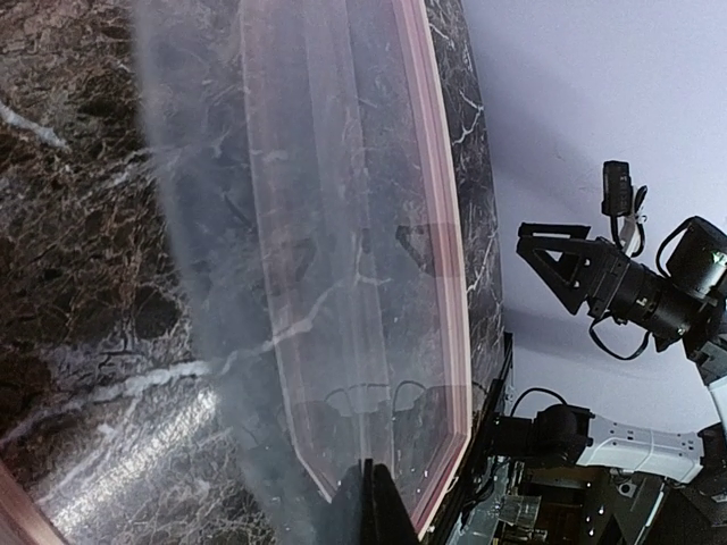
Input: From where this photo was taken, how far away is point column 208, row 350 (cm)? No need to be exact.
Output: The depth is 13 cm.
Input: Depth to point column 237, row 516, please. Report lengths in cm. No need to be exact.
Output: That's 13 cm.
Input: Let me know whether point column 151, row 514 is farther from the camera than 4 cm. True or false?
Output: true
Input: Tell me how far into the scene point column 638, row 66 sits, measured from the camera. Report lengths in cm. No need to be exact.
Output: Depth: 40 cm.
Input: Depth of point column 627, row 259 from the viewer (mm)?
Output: About 284 mm.
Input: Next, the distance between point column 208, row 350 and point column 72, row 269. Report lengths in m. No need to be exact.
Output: Estimated: 0.06 m.
